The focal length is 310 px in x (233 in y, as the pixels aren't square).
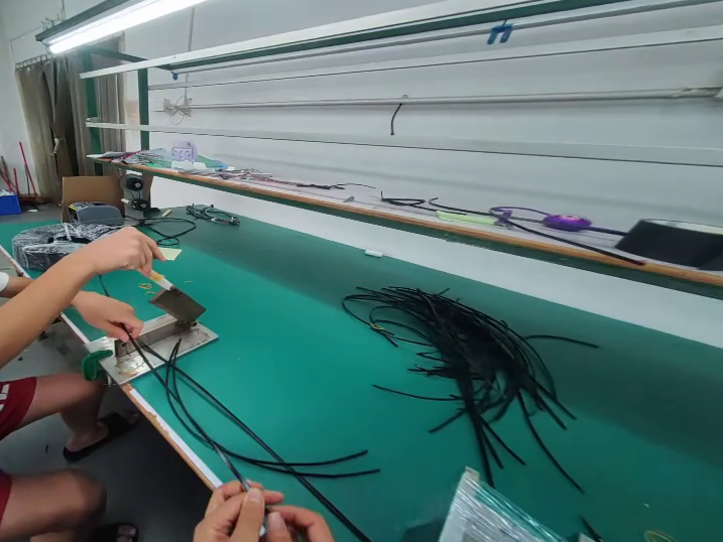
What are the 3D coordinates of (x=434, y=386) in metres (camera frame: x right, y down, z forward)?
(0.127, 0.304, 0.764)

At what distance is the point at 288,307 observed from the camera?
903mm

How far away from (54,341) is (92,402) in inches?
38.06

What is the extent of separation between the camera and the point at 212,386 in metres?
0.545

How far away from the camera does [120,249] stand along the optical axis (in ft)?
1.114

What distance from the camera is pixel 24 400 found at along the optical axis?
550mm

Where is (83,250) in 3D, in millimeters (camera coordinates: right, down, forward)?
(-355, -34, 322)

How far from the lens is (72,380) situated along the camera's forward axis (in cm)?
67.0

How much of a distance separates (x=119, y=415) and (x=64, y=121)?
150.48 inches

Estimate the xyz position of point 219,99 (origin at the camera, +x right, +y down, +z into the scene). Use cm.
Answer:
(-69.7, -124.8, 151.1)

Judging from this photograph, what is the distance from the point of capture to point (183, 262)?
996 millimetres

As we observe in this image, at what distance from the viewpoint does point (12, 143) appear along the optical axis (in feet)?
8.964

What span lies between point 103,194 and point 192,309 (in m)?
1.068

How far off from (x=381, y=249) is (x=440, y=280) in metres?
0.353

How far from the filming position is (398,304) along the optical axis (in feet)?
3.630

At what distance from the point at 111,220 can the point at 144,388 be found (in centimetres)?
108.3

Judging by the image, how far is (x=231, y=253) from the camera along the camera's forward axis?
118.6cm
